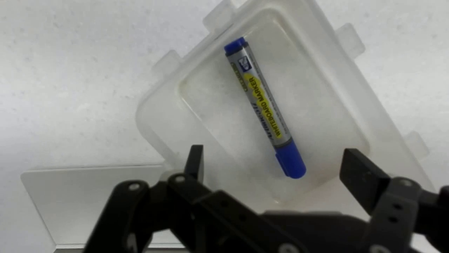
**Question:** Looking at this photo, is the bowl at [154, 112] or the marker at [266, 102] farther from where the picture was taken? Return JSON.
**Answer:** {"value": "bowl"}

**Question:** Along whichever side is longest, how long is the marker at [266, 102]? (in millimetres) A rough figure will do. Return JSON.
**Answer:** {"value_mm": 130}

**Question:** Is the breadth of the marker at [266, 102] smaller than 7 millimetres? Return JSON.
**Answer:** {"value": false}

